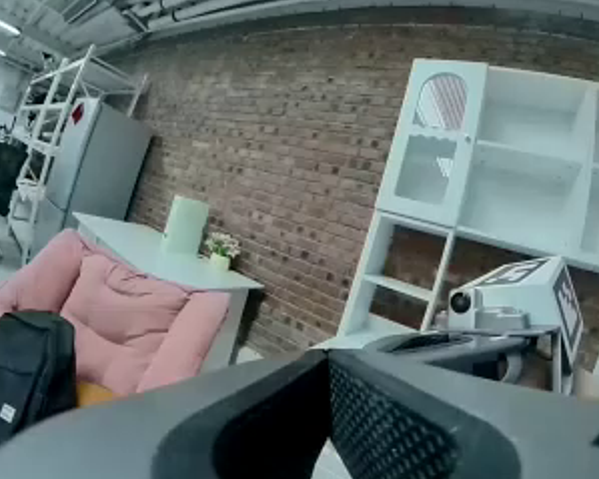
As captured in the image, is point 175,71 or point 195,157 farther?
point 175,71

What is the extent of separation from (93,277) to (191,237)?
949mm

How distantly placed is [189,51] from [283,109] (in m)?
1.410

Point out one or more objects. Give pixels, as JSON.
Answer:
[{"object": "backpack", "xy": [9, 381]}]

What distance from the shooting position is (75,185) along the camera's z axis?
1.904 meters

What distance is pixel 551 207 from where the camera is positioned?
0.850 m

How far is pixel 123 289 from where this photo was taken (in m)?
0.833

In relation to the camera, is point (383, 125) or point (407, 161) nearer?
point (407, 161)

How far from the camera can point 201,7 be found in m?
1.939

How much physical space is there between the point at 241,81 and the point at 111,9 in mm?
2048

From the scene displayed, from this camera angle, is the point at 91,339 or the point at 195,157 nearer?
the point at 91,339

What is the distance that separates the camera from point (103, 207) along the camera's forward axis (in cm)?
214.6

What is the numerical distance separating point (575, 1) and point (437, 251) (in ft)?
4.570

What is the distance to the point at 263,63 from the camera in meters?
1.860

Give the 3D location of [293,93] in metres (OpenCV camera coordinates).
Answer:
(-0.049, -0.884, 1.700)

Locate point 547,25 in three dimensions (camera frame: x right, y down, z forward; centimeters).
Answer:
(122.5, -104.1, 97.5)

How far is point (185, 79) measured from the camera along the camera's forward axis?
2.300 metres

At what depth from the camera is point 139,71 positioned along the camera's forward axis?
2.791 meters
